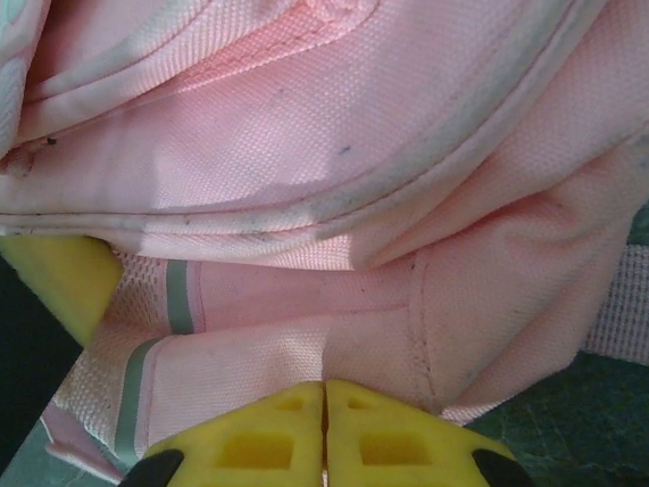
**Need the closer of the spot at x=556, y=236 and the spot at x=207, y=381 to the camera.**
the spot at x=556, y=236

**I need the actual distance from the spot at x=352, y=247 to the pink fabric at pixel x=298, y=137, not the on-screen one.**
~0.9 in

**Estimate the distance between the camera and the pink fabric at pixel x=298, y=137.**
~3.4 in

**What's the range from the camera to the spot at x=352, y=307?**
~3.9 in

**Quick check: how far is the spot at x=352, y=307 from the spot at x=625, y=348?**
~2.4 in

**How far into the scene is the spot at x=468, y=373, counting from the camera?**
~3.4 in

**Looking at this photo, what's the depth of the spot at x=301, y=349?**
~3.8 in

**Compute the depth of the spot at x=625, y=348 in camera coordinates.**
~3.8 in

